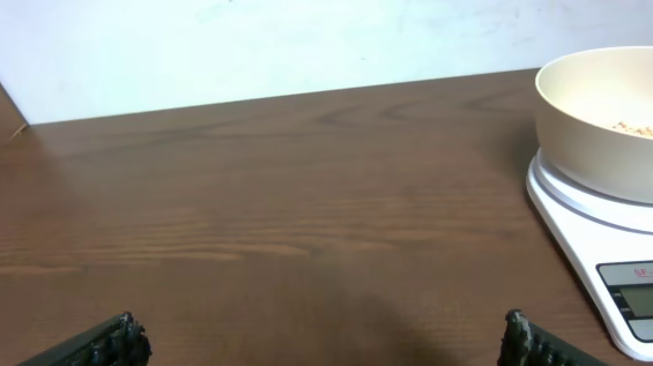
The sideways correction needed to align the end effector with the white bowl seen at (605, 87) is 257 mm to the right.
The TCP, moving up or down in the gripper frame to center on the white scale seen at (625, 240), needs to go 66 mm down.
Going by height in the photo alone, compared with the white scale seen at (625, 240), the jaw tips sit lower.
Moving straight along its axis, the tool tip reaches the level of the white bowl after 287 mm.
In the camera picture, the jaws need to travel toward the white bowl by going up.
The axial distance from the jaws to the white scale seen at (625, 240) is 158 mm.
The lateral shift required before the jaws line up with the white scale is 215 mm to the right.
